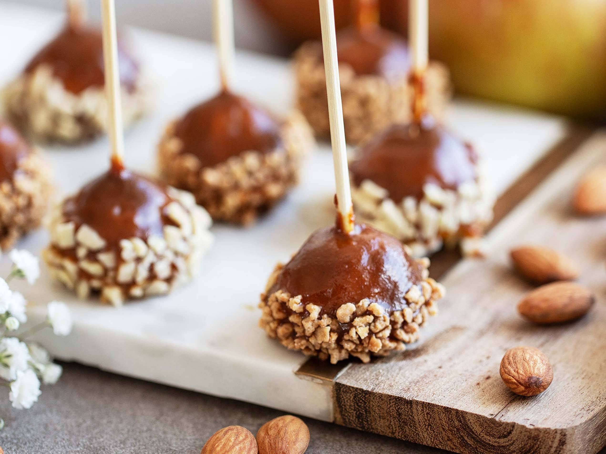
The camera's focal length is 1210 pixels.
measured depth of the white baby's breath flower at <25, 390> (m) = 0.308
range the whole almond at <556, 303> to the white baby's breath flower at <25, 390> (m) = 0.144
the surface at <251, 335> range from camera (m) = 0.335
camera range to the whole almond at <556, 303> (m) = 0.333
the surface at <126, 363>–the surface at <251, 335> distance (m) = 0.036
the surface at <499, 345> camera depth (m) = 0.327
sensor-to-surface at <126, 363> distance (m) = 0.339
